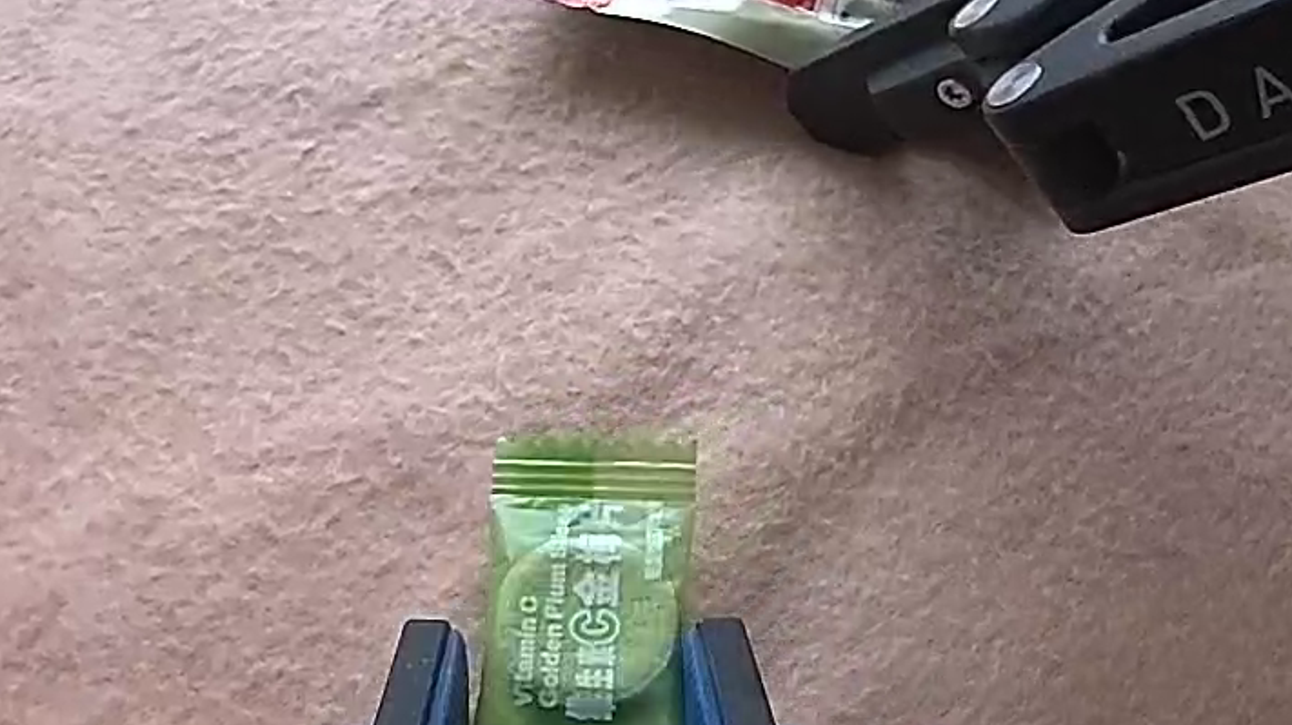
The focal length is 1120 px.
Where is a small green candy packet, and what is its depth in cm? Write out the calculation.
Location: (589, 547)
Edge pixels: (486, 630), (677, 636)
Size in the image = √((677 - 486)² + (636 - 630)²) = 191 px
Real size ≈ 2.1 cm
Depth = focal length × real size / size in the image = 1120 × 2.1 / 191 = 12.3 cm
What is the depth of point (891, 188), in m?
0.17
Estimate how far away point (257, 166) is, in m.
0.18
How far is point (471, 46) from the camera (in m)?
0.19
